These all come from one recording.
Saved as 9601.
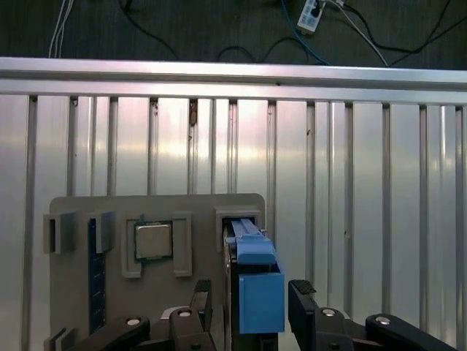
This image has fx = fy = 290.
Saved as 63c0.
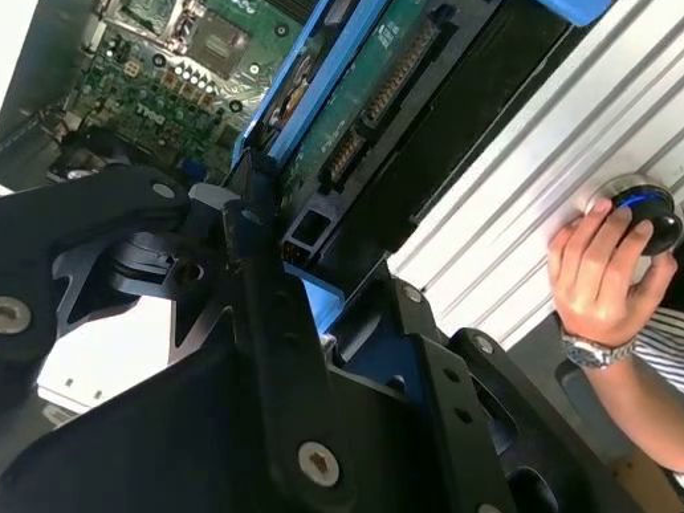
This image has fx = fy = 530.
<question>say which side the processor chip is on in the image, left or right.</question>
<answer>left</answer>
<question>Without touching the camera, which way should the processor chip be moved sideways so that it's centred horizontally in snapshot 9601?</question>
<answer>right</answer>
